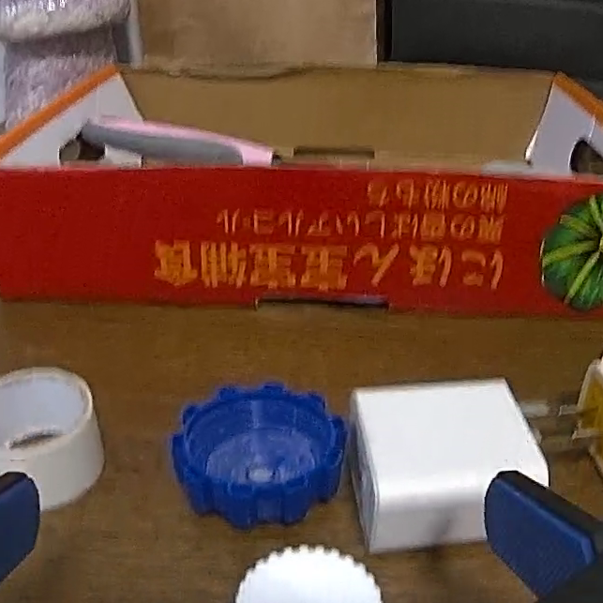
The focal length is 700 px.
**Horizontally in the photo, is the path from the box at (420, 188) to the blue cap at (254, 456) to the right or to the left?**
Left

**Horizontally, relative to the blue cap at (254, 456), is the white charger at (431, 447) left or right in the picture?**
Right

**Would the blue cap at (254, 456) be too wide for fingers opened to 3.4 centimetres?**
Yes

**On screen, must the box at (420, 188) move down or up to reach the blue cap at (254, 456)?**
Down

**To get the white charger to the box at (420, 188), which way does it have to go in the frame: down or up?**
Up

